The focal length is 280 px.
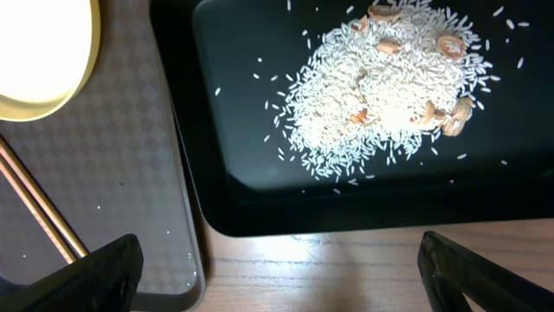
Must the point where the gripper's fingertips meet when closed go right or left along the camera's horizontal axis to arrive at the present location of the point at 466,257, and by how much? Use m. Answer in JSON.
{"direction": "right", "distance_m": 0.049}

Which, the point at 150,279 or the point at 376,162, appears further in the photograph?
the point at 150,279

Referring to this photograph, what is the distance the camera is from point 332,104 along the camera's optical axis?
0.687 ft

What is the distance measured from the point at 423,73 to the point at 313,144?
0.299 feet

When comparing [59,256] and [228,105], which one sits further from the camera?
[59,256]

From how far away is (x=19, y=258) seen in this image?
324mm

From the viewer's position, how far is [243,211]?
0.803 feet

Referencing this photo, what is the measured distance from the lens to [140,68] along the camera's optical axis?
232 mm

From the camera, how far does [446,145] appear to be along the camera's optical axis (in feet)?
0.68

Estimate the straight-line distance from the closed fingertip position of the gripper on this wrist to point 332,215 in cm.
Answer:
13.0

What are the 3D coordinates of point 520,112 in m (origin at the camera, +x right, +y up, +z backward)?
(0.170, 0.029, -0.193)

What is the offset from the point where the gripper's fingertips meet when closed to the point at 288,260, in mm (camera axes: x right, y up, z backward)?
(14, -65, -170)

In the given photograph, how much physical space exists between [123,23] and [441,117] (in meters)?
0.25

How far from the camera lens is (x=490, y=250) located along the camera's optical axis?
0.23 metres

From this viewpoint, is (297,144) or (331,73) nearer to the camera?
(331,73)

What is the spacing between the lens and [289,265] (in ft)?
0.87

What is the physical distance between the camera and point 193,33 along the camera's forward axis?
214 millimetres

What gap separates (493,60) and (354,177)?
4.82 inches

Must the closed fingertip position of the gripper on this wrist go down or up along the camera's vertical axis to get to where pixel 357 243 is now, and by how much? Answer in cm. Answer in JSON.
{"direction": "down", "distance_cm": 4.4}

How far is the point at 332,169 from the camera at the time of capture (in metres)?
0.23

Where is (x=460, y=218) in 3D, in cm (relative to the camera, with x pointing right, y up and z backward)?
(12.1, -4.2, -18.1)

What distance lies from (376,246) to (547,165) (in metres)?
0.14

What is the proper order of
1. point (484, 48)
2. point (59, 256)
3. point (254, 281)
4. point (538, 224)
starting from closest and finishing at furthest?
point (484, 48) → point (538, 224) → point (254, 281) → point (59, 256)

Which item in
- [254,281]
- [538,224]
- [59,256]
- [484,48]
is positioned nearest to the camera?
[484,48]

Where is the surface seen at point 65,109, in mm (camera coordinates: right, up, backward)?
(-192, 42, -256)

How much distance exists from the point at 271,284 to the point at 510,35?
0.28m

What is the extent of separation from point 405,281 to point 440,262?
0.663 feet
